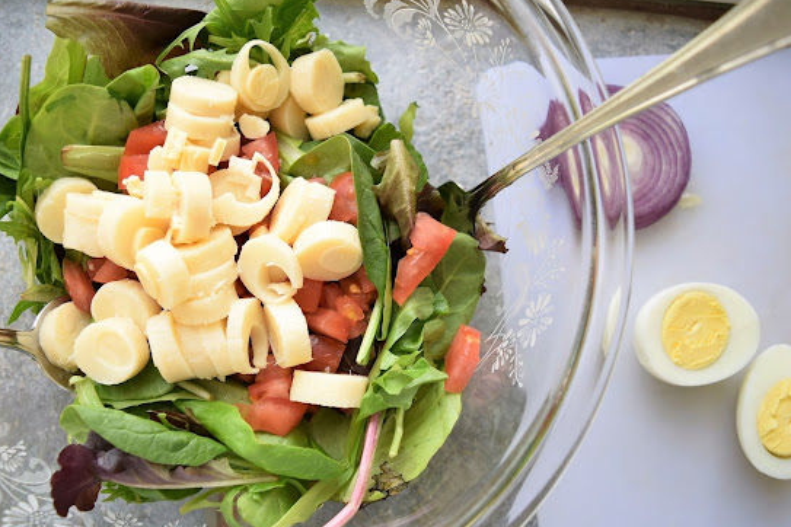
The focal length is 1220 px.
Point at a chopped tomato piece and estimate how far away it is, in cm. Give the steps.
Position in the image: (421, 254)
Endpoints: (396, 302), (439, 222)
Span in pixels = √((439 - 396)² + (302 - 222)²) = 91 px
Physical span ≈ 3.2 cm
Depth = focal length × physical span / span in pixels = 1220 × 3.2 / 91 = 42.9 cm
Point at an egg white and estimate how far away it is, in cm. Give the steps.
Position in the image: (753, 401)
Endpoints: (777, 478), (781, 344)
Span in pixels = √((781 - 777)² + (478 - 344)²) = 134 px
Physical span ≈ 5.6 cm
Depth = focal length × physical span / span in pixels = 1220 × 5.6 / 134 = 51.0 cm
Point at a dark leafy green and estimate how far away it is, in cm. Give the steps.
Position in the image: (146, 437)
Endpoints: (63, 412), (220, 454)
Span in pixels = √((220 - 63)² + (454 - 412)²) = 163 px
Physical span ≈ 5.5 cm
Depth = focal length × physical span / span in pixels = 1220 × 5.5 / 163 = 41.2 cm
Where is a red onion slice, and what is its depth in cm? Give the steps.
Position in the image: (641, 155)
Endpoints: (538, 137), (688, 175)
Span in pixels = √((688 - 538)² + (175 - 137)²) = 155 px
Physical span ≈ 6.6 cm
Depth = focal length × physical span / span in pixels = 1220 × 6.6 / 155 = 51.9 cm
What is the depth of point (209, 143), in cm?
43.1
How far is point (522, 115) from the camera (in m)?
0.461
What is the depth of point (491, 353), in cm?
45.8
